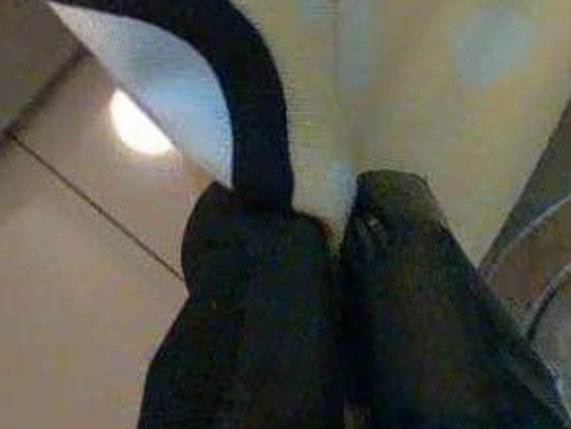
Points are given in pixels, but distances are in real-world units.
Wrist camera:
[request] The point at (369,247) is how far from the point at (487,300)? No need to be exact.
[reply] Roughly 12 mm in a straight line.
[request] The point at (71,173) is how far from the point at (440,281)? No need to be exact.
[reply] Roughly 606 mm in a straight line.
[request] The point at (95,232) is how far from the point at (515,179)? No need to be exact.
[reply] Roughly 567 mm in a straight line.
[request] Does the point at (273,145) appear closer to the camera than the point at (515,179) in this picture?
[reply] Yes.
